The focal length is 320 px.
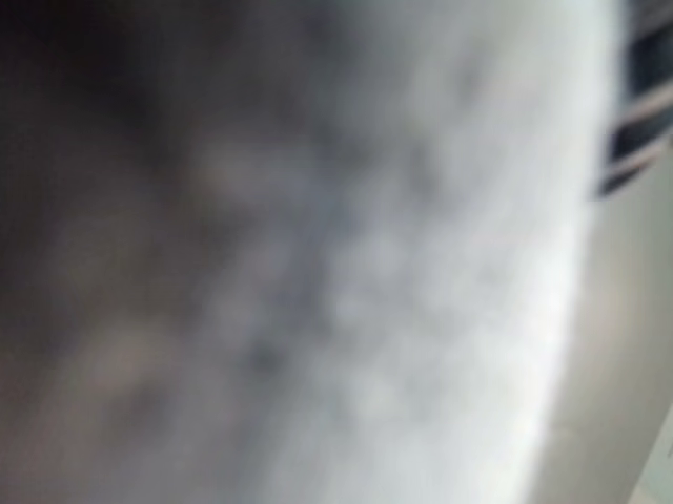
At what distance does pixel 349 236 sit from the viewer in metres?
0.08

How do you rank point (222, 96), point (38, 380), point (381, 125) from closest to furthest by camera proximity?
point (38, 380)
point (222, 96)
point (381, 125)

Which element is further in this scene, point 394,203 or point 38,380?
point 394,203

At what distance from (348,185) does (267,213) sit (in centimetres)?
2.4

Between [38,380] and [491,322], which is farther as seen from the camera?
[491,322]

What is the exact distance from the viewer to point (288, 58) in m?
0.07

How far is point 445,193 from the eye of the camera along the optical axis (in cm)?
8.2

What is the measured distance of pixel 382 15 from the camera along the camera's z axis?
61mm

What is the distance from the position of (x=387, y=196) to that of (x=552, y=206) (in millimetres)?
38

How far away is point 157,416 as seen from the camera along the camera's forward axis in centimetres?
6.6

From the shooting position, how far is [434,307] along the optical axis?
0.244 ft

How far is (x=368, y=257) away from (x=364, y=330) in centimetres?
2.6

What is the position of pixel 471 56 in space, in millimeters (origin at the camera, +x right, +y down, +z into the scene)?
(27, -44, 67)

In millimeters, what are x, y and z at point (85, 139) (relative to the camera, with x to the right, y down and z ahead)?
(-44, -21, 54)

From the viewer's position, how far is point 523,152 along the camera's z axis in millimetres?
77

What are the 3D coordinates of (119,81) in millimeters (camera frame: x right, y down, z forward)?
(-40, -32, 55)

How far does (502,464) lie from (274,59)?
103mm

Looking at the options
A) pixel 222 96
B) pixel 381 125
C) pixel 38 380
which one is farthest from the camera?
pixel 381 125

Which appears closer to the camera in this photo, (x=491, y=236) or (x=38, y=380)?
(x=38, y=380)

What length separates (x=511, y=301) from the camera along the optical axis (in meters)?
0.07

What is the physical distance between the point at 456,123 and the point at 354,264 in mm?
43

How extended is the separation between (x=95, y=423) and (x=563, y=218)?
102mm

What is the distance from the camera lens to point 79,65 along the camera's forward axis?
0.05 m
